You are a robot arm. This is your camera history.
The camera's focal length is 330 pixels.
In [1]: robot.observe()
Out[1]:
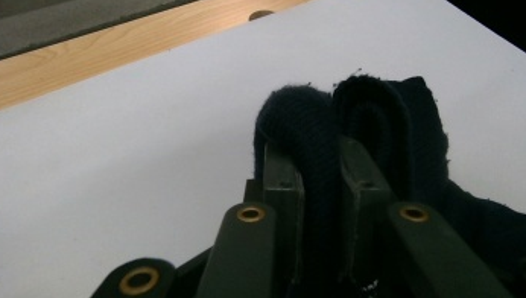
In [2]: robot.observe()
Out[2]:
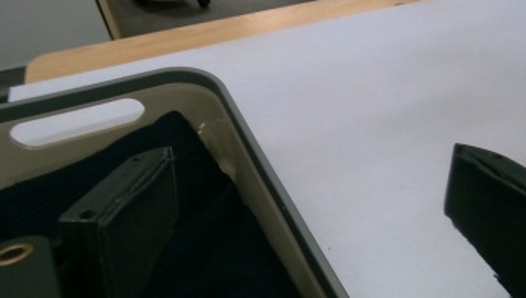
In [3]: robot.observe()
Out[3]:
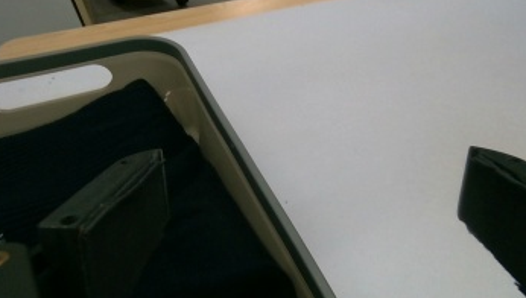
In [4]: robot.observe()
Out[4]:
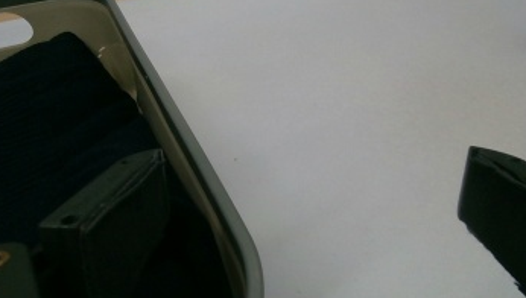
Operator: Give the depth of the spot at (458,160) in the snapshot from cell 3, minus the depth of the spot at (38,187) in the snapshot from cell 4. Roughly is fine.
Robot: 114 mm
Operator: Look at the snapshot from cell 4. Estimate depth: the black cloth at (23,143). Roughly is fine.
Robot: about 192 mm
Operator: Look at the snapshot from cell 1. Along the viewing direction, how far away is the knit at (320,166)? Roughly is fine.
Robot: about 87 mm
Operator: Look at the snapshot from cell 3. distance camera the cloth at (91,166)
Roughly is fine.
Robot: about 224 mm
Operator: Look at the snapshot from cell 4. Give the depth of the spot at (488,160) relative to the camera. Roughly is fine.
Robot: about 79 mm
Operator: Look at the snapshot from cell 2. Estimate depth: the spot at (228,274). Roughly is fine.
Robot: about 166 mm
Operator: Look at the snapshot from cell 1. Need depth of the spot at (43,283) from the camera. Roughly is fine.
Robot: about 236 mm
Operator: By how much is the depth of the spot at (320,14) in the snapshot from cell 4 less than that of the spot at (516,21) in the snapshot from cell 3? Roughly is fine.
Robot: 88 mm
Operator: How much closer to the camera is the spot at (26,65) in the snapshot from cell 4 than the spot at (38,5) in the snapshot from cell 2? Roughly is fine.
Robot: 956 mm
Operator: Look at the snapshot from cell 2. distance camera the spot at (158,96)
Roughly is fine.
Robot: about 243 mm
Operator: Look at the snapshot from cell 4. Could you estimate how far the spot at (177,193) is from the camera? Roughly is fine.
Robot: about 142 mm
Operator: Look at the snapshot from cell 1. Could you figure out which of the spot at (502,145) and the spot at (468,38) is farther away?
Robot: the spot at (468,38)
